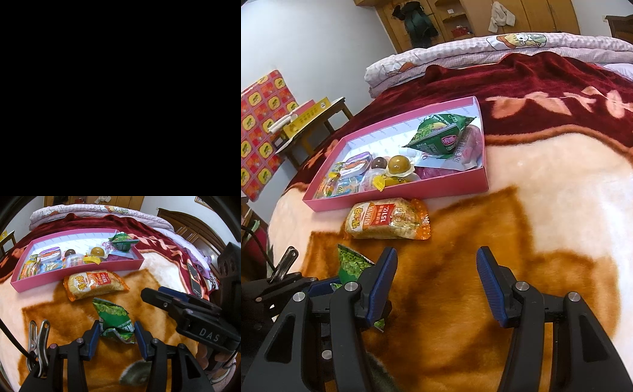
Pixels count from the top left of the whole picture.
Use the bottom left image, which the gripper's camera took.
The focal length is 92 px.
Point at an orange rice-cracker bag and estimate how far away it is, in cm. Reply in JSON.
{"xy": [94, 285], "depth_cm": 13.0}
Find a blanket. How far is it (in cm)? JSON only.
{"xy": [158, 268], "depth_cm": 23.2}
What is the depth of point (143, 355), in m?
0.069
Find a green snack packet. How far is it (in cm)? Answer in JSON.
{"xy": [116, 321], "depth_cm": 9.6}
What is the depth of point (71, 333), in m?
0.109
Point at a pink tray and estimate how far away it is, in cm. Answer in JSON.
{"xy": [71, 270], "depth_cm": 12.9}
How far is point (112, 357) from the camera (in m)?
0.106
